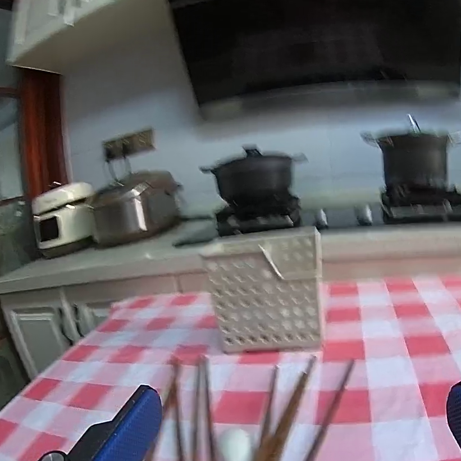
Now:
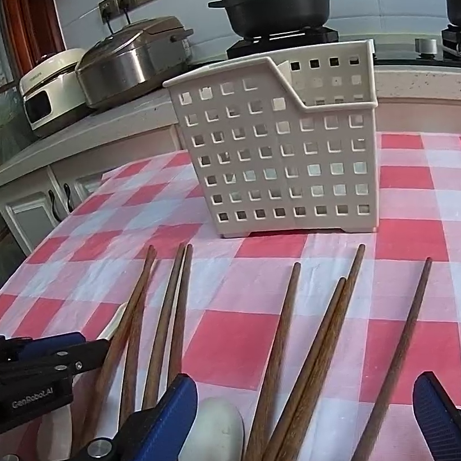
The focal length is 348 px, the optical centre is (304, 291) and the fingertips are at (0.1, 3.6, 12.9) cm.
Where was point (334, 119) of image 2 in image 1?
[297, 284]
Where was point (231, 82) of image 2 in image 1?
[240, 261]
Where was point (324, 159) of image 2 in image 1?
[291, 307]
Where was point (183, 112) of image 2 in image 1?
[210, 274]
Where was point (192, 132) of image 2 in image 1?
[214, 287]
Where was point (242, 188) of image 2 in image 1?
[242, 323]
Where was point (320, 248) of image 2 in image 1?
[289, 358]
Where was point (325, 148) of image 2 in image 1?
[291, 300]
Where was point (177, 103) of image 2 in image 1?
[208, 269]
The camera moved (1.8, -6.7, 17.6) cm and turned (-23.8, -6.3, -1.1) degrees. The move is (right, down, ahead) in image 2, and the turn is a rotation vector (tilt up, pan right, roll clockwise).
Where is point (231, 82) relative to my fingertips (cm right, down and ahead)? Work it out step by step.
In image 1: (240, 261)
Lens distortion: too large to triangulate
Depth by eye ≈ 20.2 cm
Right of the camera ≈ -5.0 cm
Down from the camera ≈ -14.2 cm
From the fingertips = (right, down, depth) - fingertips = (-5.0, -14.2, 20.2) - (0.1, 3.6, 12.9) = (-5.1, -17.8, 7.3) cm
Between the fingers? no
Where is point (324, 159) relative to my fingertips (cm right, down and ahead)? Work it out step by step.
In image 1: (291, 307)
Lens distortion: small
Without the rotation = (291, 307) rotated by (23.8, 6.3, 1.1) degrees = (331, 156)
Parallax in x = 331 - 324 = 7 px, too small to triangulate
Depth by eye ≈ 23.5 cm
Right of the camera ≈ 1.4 cm
Down from the camera ≈ -9.4 cm
From the fingertips = (right, down, depth) - fingertips = (1.4, -9.4, 23.5) - (0.1, 3.6, 12.9) = (1.3, -13.0, 10.6) cm
Between the fingers? no
